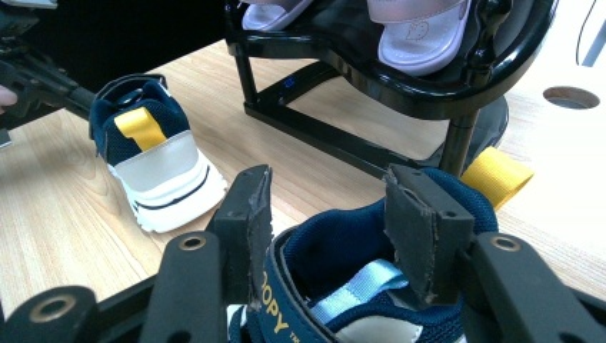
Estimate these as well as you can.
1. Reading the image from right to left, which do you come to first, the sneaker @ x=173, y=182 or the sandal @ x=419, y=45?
the sandal
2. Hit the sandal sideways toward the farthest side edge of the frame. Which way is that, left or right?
left
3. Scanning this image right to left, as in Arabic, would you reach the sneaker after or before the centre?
after
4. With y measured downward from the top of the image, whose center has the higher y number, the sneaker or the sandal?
the sneaker
